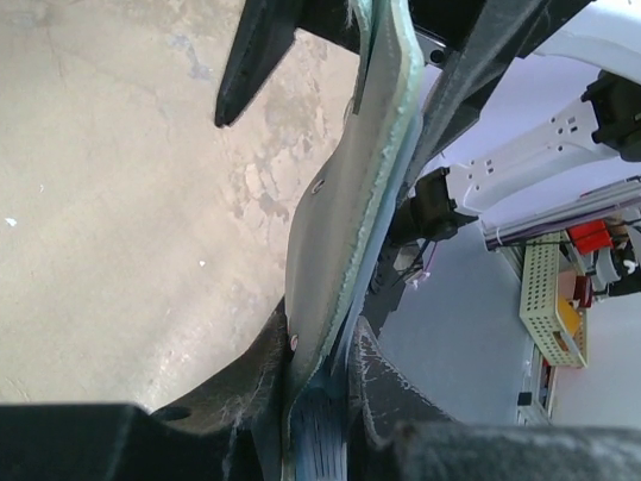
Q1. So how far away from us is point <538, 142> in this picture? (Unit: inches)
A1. 19.8

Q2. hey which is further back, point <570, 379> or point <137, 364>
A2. point <570, 379>

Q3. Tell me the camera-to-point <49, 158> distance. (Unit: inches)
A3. 15.8

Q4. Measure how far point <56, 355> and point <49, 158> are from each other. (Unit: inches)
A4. 6.4

